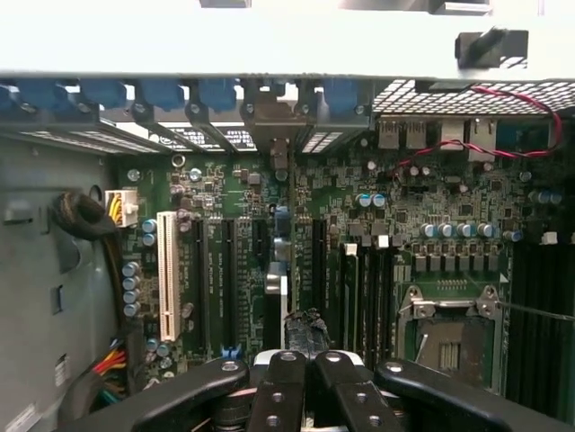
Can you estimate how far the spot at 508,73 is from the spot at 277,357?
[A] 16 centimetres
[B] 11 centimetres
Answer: B
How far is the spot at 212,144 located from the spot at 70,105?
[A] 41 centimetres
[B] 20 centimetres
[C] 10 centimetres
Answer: C
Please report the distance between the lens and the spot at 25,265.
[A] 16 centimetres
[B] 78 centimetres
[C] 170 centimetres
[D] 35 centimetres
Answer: A
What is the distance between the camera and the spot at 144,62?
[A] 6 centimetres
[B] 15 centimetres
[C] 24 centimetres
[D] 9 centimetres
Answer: D
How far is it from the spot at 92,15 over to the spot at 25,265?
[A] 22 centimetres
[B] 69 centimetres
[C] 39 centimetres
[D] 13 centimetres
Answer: D
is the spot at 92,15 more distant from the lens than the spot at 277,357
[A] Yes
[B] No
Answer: B
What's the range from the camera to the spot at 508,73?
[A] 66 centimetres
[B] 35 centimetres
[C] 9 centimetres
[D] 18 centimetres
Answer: C
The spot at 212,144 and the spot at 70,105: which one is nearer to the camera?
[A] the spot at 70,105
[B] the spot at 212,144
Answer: A
